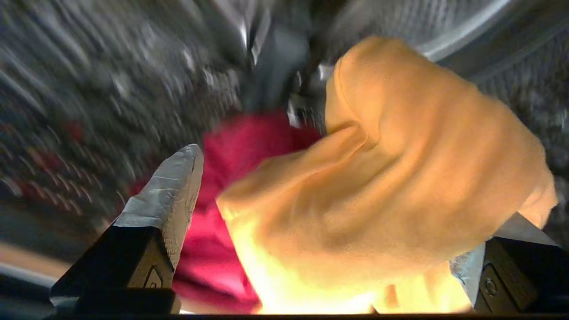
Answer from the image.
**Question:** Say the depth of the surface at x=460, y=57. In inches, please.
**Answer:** 16.0

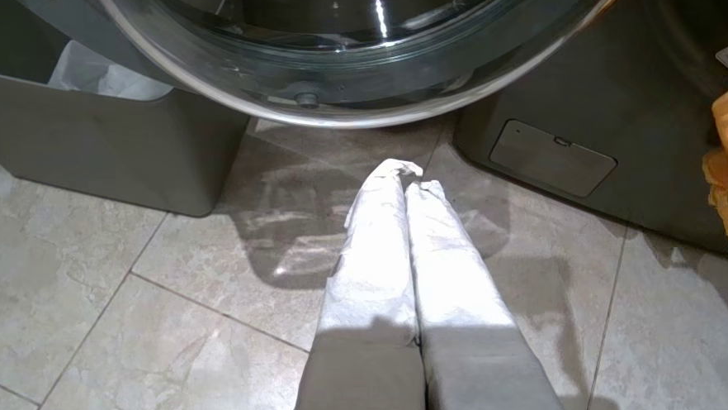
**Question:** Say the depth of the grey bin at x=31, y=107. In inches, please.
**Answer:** 24.3

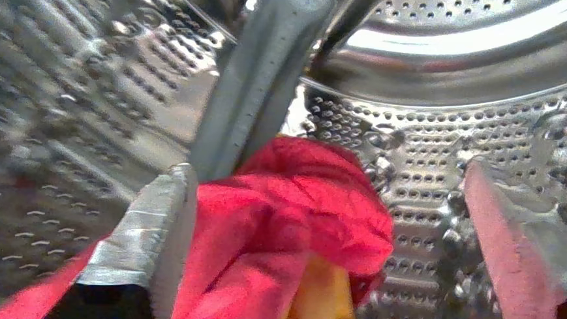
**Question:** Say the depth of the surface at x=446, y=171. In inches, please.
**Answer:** 15.6

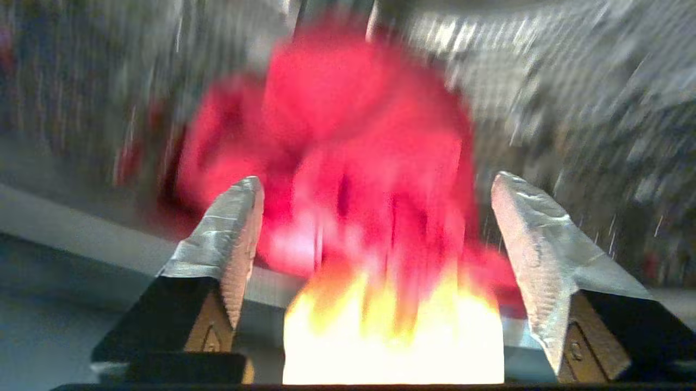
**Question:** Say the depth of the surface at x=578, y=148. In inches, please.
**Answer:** 12.4

